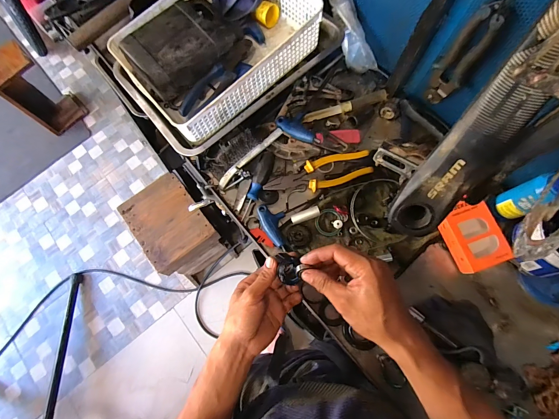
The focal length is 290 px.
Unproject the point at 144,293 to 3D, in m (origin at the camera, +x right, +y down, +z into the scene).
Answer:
(-0.652, 0.406, 1.346)

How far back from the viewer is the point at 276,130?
584mm

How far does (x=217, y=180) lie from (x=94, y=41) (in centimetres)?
47.4

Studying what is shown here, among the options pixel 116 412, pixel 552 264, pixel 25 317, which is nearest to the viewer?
pixel 552 264

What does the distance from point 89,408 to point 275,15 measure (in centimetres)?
159.3

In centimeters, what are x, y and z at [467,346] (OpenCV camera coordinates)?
(29.4, 21.7, 47.3)

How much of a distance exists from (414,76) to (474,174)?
40.2 centimetres

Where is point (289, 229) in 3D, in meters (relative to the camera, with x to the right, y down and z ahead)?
(0.016, 0.039, 0.556)

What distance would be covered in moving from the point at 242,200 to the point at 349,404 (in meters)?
0.382

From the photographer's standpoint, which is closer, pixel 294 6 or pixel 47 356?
pixel 294 6

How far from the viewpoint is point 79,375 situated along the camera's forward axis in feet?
4.019

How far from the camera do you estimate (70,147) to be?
1.562m

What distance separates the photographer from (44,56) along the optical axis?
166.2 cm

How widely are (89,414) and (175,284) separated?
2.069 feet

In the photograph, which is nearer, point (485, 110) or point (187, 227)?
point (485, 110)

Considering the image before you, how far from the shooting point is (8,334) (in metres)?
1.295

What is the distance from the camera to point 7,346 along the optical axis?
126.7 centimetres

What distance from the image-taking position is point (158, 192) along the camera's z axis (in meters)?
1.069

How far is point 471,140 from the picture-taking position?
23.7 cm

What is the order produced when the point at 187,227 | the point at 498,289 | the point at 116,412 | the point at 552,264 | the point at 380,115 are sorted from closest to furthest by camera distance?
the point at 552,264, the point at 498,289, the point at 380,115, the point at 187,227, the point at 116,412

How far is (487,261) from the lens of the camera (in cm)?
50.7

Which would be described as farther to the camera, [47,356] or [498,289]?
[47,356]

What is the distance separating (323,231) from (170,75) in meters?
0.396
